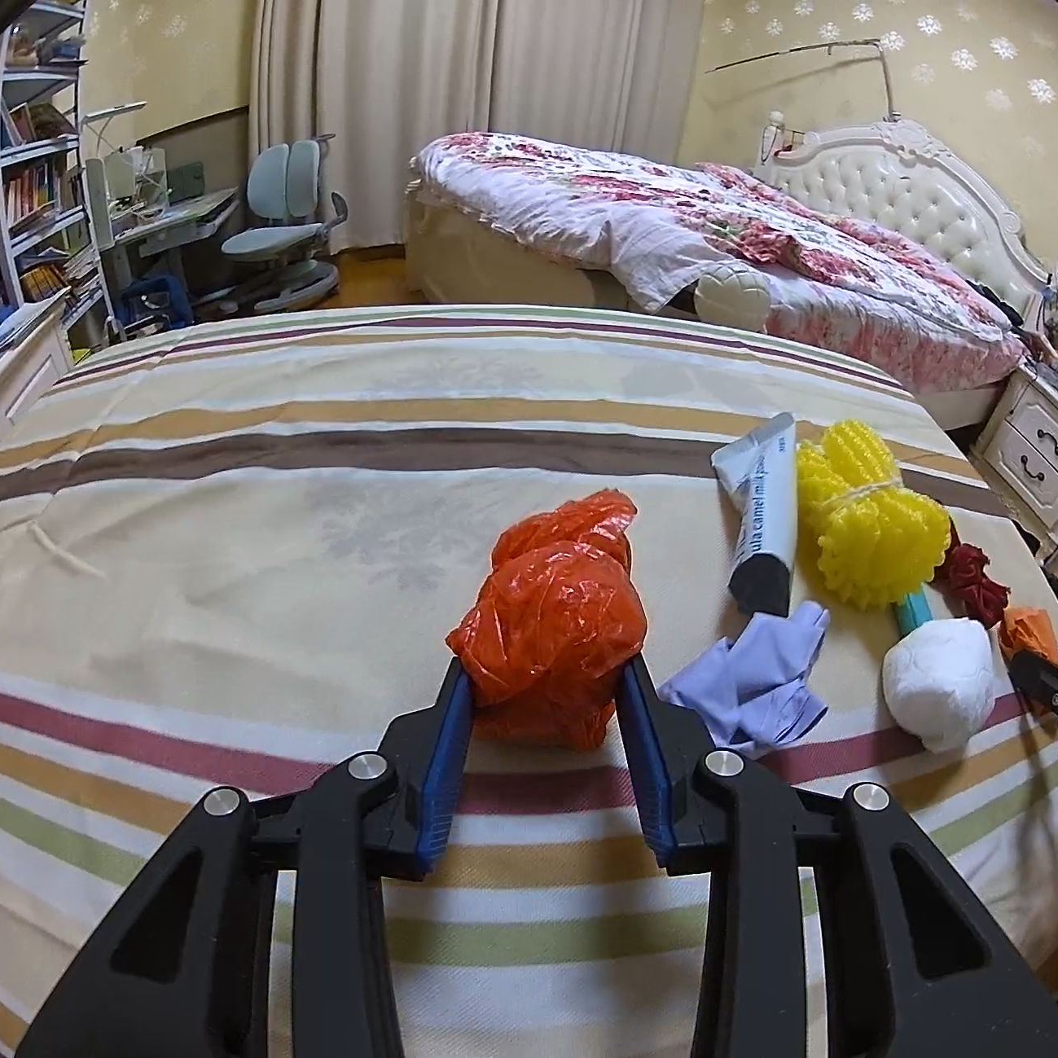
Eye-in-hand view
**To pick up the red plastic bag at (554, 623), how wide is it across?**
Something like 0.039 m.

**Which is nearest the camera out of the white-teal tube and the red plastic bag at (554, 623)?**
The red plastic bag is closer.

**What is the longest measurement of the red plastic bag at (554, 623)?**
I'd guess 0.073 m.

